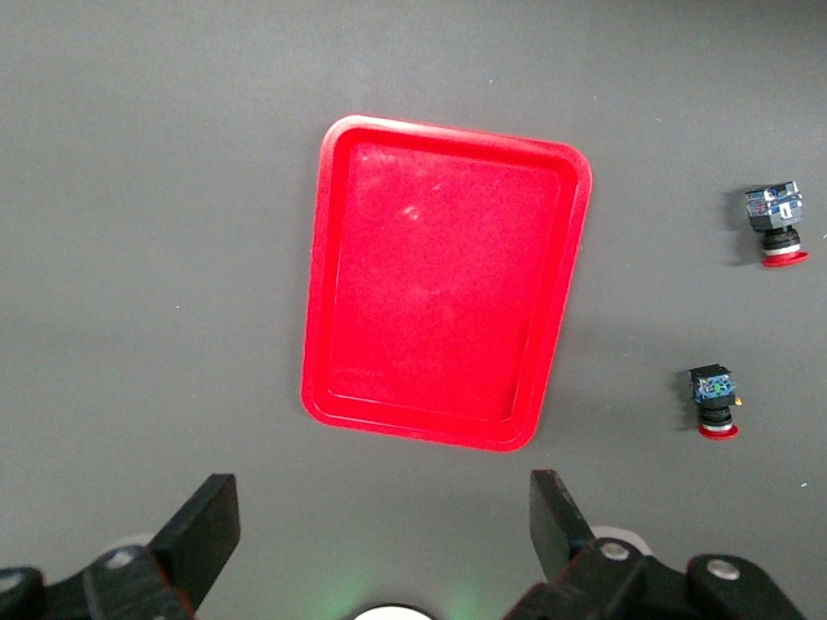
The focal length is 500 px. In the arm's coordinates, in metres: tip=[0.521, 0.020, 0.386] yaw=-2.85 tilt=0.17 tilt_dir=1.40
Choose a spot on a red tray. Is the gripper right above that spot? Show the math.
Red tray: at (446, 284)
Going straight down, the gripper lands at: (434, 287)
Offset right in the picture ≈ 0.013 m
Offset up in the picture ≈ 0.004 m
Picture right, in the arm's axes = (cos(yaw), sin(yaw)) = (cos(-2.85), sin(-2.85)) = (-0.958, -0.287)
Picture up, in the arm's axes = (-sin(yaw), cos(yaw)) = (0.287, -0.958)
Move = offset right × picture right + offset up × picture up = 0.013 × (-0.958, -0.287) + 0.004 × (0.287, -0.958) = (-0.011, -0.008) m
Target = tip + move = (0.521, 0.020) + (-0.011, -0.008) = (0.510, 0.012) m
Length of the move = √((-0.011)² + (-0.008)²) = 0.014 m
Lined up (within 0.02 m)? 0.014 < 0.02, so yes
